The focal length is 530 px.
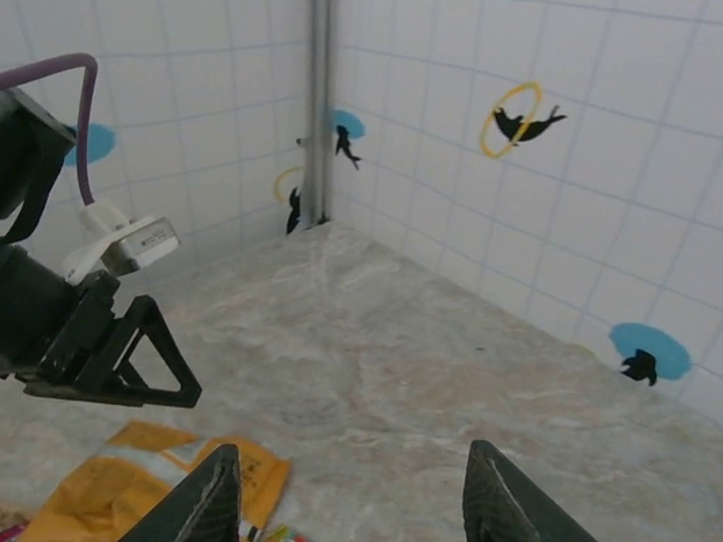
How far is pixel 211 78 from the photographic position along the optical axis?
0.730 m

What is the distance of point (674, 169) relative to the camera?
0.545 meters

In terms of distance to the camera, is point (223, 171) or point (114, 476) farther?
point (223, 171)

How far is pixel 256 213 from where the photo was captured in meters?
0.890

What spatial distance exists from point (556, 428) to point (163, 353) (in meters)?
0.407

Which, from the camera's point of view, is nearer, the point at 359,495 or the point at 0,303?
the point at 0,303

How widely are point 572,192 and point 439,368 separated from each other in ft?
0.850

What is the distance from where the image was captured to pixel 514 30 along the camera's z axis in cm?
61.5

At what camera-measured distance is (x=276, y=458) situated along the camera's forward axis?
1.590 feet

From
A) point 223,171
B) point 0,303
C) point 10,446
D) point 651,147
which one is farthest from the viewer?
point 223,171

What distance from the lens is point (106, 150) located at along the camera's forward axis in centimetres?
66.9

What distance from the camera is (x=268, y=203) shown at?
2.943 feet

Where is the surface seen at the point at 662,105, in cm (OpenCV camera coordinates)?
(29.8, -16.4, 53.5)

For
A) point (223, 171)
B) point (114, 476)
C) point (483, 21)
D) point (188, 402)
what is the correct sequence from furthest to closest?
point (223, 171)
point (483, 21)
point (114, 476)
point (188, 402)

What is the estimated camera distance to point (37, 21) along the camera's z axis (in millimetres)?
559

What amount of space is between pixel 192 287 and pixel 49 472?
313 millimetres

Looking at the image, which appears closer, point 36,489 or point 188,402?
point 188,402

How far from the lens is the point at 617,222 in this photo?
0.605 metres

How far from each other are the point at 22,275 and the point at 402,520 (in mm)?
348

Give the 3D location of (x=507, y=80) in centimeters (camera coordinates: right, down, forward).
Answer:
(17.5, -22.8, 64.3)

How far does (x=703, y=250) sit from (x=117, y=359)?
1.823 ft

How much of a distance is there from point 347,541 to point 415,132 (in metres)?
0.546

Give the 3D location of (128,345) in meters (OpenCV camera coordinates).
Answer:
(-0.139, 0.045, 0.311)
